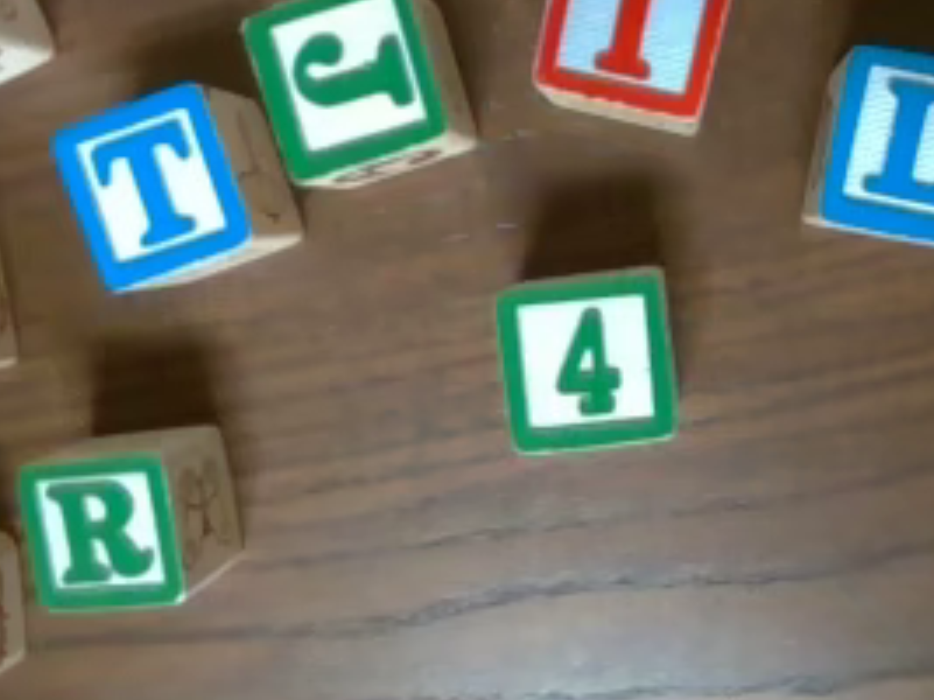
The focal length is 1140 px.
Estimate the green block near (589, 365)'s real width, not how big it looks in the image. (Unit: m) 0.029 m
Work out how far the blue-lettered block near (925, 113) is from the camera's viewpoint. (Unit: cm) 19.0 cm
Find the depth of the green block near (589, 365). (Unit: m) 0.203 m
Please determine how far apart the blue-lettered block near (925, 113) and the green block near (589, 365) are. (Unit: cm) 7.1 cm
